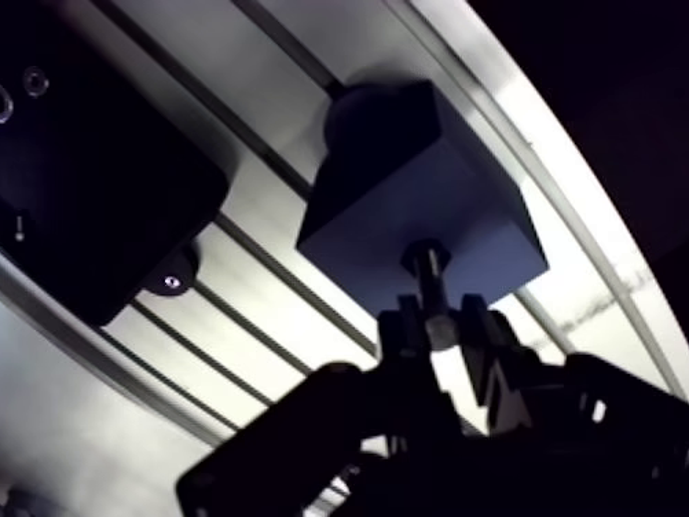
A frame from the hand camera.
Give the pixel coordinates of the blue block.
(372, 179)
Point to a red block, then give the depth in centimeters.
This photo doesn't show any red block.
